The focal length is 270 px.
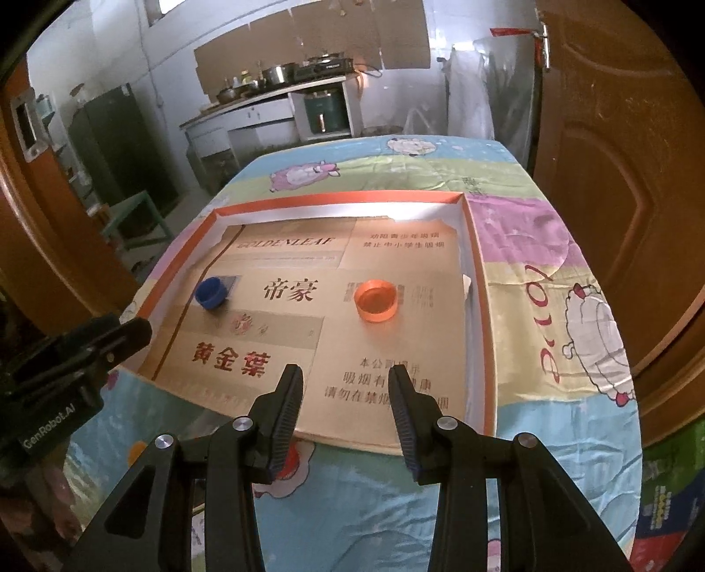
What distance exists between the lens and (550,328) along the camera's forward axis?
0.540 ft

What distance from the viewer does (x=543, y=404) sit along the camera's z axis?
0.431 ft

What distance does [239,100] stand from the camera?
1230 millimetres

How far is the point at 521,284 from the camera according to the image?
0.639 ft

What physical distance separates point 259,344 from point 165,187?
2.89 m

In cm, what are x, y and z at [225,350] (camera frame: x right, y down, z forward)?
(-9.8, 3.9, 20.1)

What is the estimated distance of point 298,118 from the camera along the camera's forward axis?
1.35 m

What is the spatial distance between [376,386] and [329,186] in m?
0.29

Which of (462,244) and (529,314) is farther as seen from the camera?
(462,244)

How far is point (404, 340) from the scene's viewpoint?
0.590 ft

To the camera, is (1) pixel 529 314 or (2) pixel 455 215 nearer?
(1) pixel 529 314

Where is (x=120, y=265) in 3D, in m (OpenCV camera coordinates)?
(-0.306, -0.049, 0.268)

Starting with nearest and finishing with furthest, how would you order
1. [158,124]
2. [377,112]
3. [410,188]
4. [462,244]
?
[462,244], [410,188], [377,112], [158,124]

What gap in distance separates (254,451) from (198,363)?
162mm

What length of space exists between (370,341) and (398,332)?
20 millimetres

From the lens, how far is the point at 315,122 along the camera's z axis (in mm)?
1418

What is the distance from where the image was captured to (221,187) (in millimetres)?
1852
